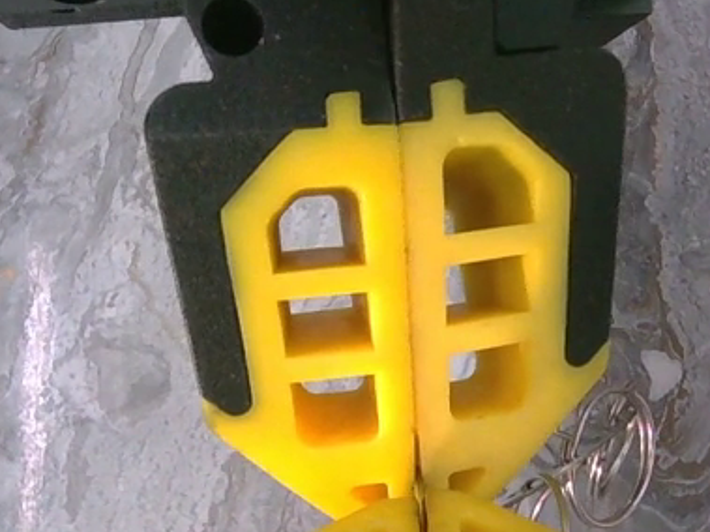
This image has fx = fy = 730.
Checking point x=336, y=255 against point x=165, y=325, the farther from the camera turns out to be point x=165, y=325.
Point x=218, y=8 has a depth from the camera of 8 cm.
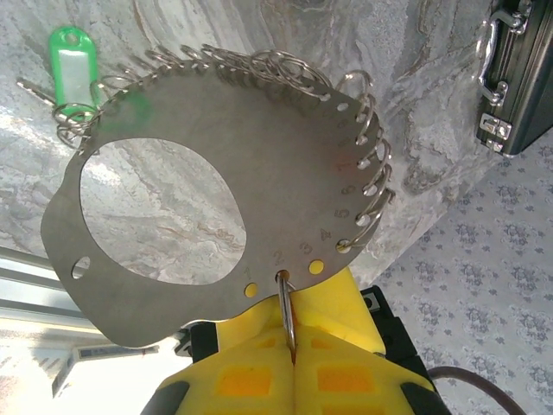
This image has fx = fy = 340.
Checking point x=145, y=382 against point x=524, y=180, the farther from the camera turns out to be point x=524, y=180.
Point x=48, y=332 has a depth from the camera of 31 cm.
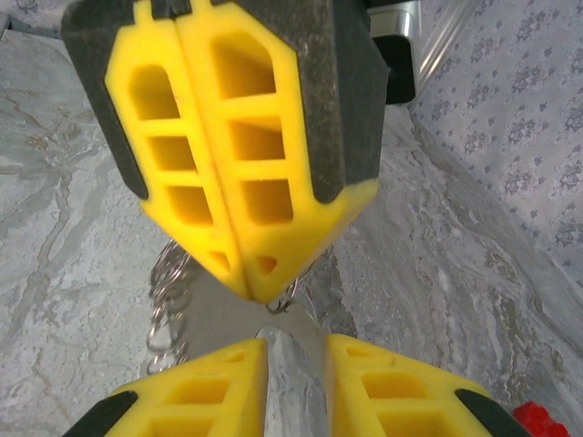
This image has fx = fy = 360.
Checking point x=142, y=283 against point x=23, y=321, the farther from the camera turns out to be point x=142, y=283.
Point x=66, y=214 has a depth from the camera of 29 cm.
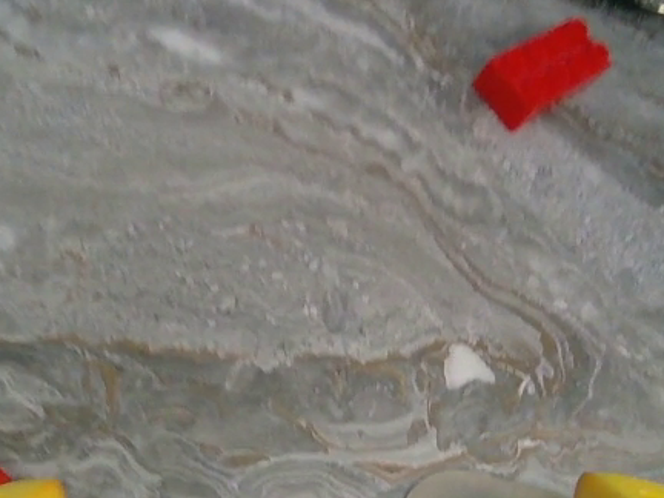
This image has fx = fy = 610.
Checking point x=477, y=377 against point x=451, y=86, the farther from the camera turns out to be point x=451, y=86.
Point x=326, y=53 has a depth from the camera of 28 cm.
